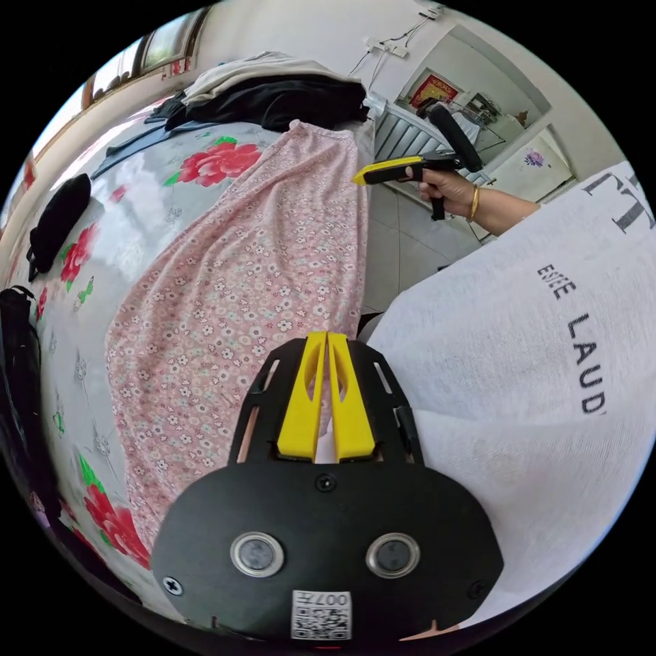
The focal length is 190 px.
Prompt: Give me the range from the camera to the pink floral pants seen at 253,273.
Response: About 205 millimetres.

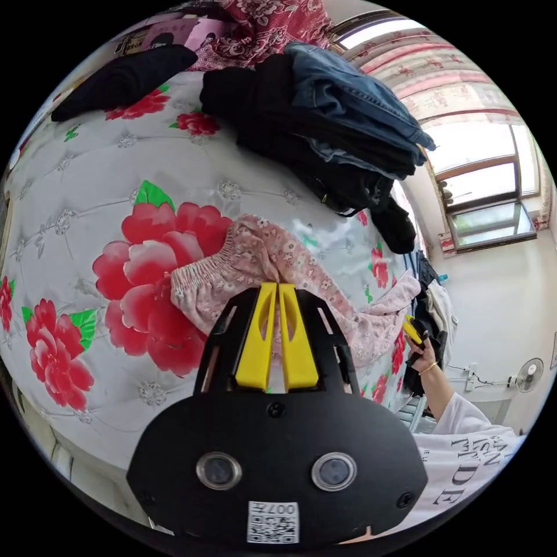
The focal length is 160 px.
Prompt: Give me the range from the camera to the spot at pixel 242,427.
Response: About 40 millimetres.

